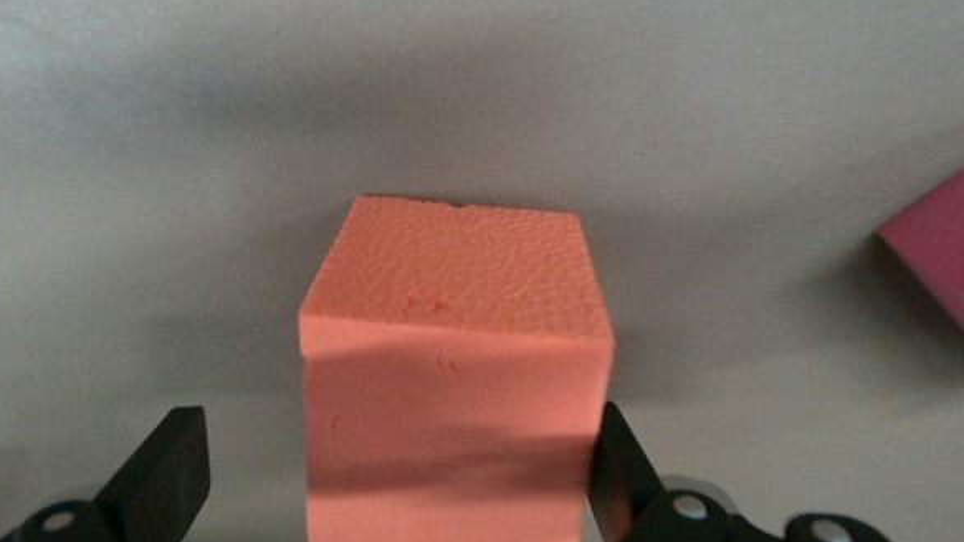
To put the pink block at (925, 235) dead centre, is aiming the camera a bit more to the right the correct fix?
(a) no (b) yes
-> b
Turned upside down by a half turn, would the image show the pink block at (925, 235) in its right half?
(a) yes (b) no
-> b
